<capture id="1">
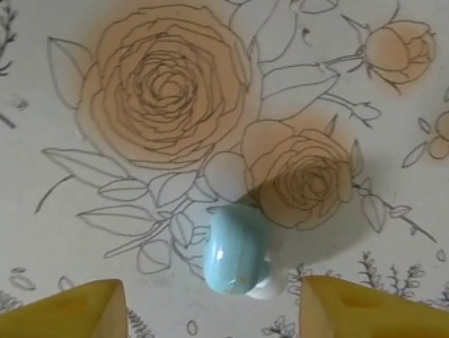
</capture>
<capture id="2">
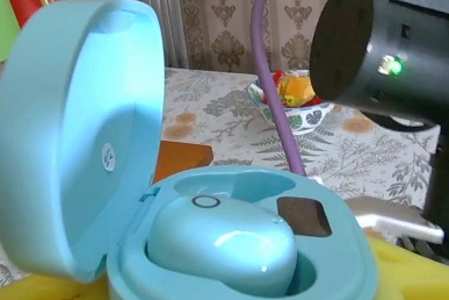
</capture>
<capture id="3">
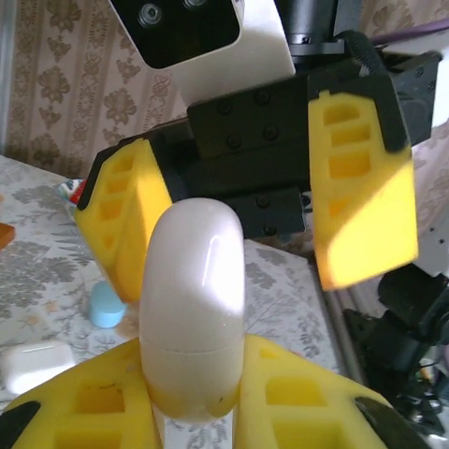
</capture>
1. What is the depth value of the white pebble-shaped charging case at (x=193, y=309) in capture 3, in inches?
2.4
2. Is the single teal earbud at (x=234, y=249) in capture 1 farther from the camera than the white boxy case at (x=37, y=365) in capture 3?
Nope
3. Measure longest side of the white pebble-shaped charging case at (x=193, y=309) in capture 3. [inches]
1.7
